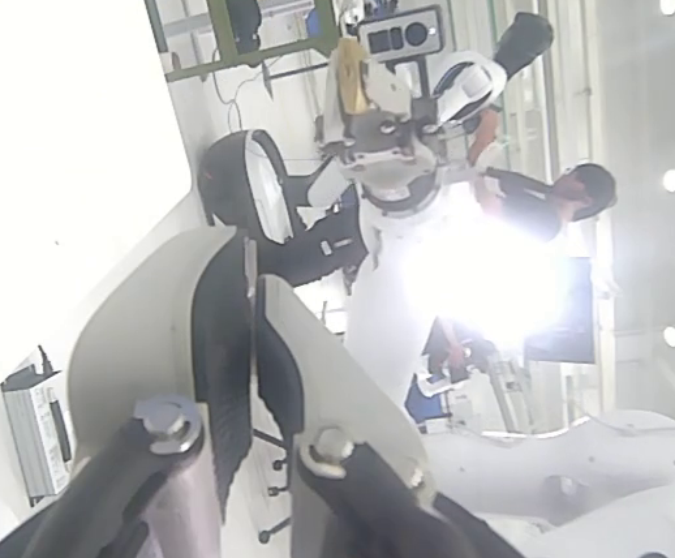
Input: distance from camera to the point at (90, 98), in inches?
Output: 23.2 in
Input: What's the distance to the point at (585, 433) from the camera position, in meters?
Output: 0.648 m
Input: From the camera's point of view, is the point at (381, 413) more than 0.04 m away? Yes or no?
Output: yes
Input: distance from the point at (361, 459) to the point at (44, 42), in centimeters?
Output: 55.1 cm
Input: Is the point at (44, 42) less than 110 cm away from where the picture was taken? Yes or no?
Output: yes
